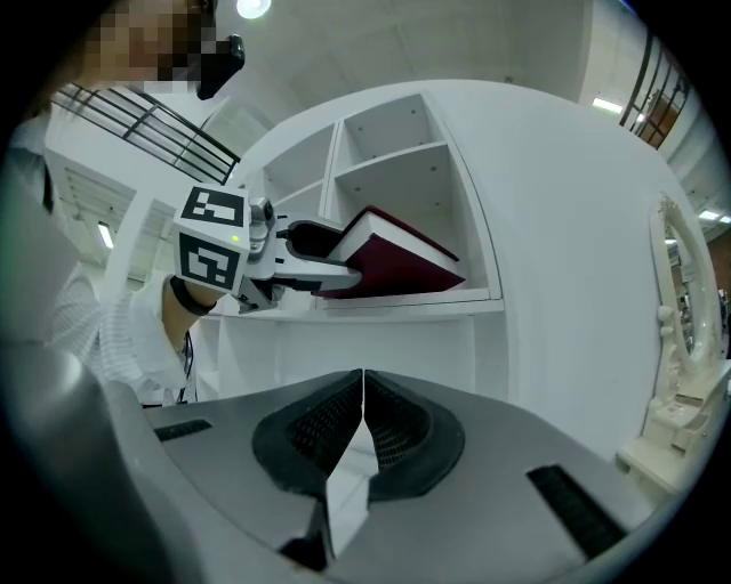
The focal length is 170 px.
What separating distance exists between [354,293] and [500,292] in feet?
0.65

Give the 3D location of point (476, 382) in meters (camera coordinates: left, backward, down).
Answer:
(-0.266, -0.340, 0.223)

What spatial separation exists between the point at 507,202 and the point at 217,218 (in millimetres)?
384

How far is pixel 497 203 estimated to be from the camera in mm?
223

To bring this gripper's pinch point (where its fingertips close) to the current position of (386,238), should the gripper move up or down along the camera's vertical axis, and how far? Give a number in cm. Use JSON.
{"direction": "up", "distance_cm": 10.4}

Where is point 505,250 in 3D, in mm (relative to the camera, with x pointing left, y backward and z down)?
(-197, -202, -55)

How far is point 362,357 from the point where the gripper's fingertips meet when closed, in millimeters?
416

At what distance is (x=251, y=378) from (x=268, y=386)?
0.291ft

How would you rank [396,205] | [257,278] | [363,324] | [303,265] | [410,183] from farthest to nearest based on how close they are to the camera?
[363,324]
[396,205]
[410,183]
[303,265]
[257,278]

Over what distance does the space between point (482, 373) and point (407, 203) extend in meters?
0.46

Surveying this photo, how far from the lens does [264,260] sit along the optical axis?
0.482ft

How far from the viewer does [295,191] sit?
0.74 metres

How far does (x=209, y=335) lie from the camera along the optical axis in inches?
23.05

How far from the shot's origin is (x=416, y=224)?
500 millimetres

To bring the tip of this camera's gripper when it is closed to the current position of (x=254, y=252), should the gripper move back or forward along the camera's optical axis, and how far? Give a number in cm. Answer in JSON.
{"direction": "forward", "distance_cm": 3.1}

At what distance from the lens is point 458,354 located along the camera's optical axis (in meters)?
0.39

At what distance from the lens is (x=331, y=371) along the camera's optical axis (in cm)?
52.4

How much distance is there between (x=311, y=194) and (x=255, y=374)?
0.63 m

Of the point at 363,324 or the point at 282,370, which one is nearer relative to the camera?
the point at 363,324

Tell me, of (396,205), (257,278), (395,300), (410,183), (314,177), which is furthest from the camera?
(314,177)

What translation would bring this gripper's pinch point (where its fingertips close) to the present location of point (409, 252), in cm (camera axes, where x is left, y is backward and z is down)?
(-5.5, -7.8, -9.4)

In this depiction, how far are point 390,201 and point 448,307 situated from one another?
34.7cm

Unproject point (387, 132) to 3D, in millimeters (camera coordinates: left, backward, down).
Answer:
(-77, -469, -539)

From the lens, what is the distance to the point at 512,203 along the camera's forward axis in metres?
0.22

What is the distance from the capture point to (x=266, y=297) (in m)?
0.17

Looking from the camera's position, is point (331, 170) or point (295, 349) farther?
point (295, 349)
